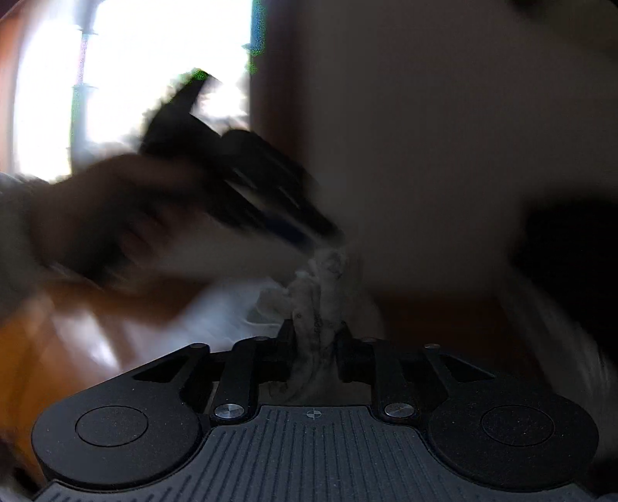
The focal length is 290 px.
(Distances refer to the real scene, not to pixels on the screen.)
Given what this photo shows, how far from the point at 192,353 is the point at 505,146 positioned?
16.47 inches

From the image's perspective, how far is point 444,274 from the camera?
0.39m

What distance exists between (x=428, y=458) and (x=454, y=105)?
1.297 feet

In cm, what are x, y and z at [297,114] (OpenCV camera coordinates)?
(-2.2, -20.0, 35.4)

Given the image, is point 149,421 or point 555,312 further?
point 555,312

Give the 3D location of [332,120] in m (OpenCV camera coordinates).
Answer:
(0.024, -0.189, 0.350)

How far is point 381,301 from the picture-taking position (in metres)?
0.41

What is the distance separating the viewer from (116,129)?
0.52 meters

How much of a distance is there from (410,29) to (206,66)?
388mm

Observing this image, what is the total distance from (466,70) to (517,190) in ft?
0.60

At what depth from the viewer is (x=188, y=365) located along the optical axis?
73mm

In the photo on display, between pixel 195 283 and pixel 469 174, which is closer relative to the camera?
pixel 469 174

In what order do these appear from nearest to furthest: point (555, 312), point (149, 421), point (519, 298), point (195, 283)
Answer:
point (149, 421) → point (555, 312) → point (519, 298) → point (195, 283)

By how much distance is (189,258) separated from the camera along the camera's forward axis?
460mm

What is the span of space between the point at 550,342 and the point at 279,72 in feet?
1.61

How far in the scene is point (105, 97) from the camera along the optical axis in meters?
0.50

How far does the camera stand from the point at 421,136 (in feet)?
1.09

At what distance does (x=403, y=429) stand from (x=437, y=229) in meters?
0.36

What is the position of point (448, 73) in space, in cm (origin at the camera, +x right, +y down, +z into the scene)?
(17.9, -25.1, 29.3)

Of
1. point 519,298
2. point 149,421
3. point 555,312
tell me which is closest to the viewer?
point 149,421

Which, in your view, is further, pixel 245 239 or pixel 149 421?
pixel 245 239

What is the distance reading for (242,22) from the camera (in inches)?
15.65

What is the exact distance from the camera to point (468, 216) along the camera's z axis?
0.36m
